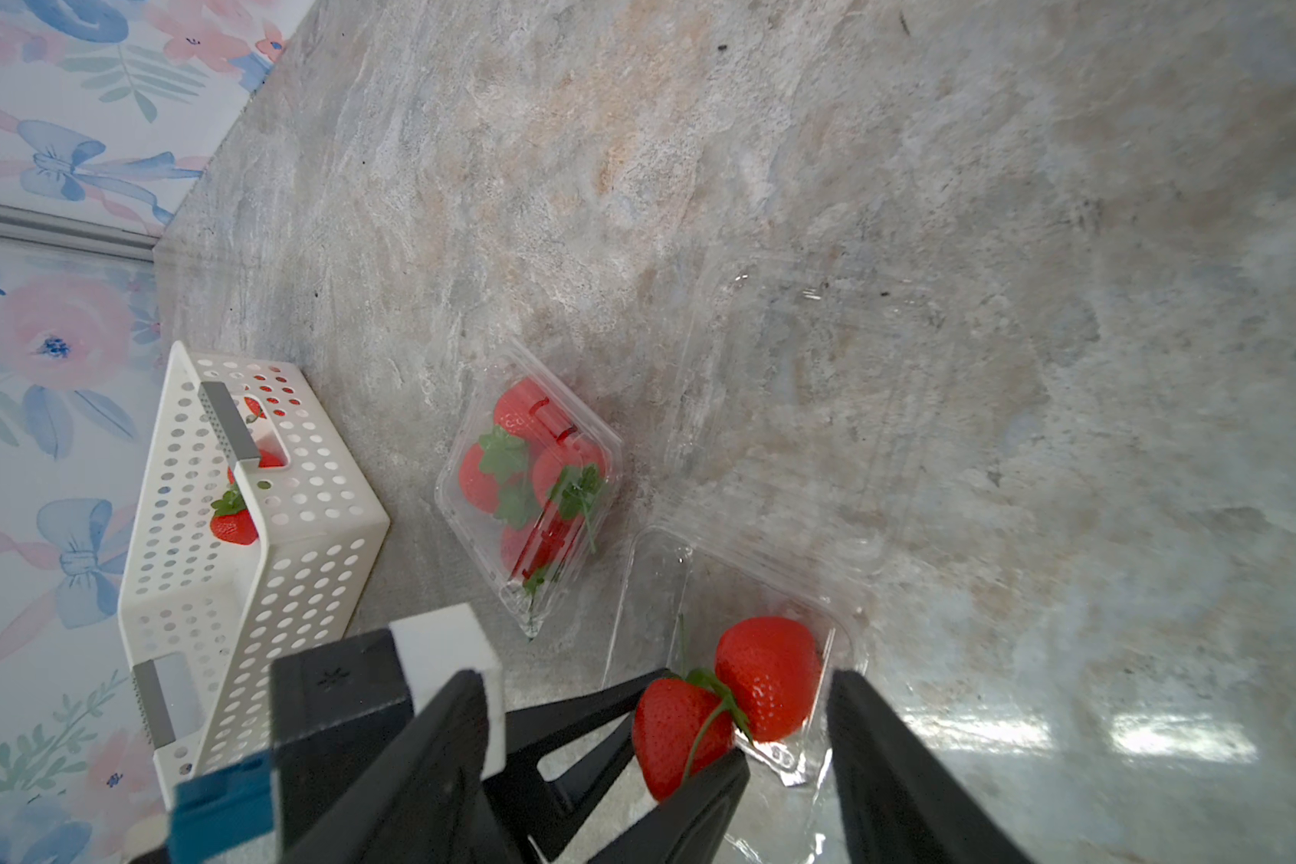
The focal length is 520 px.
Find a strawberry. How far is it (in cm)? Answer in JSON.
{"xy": [767, 661], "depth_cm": 19.1}
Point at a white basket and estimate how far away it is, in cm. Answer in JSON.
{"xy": [220, 606], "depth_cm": 52.0}
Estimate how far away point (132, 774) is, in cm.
59.9
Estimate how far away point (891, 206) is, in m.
0.199
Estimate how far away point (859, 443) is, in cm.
20.5
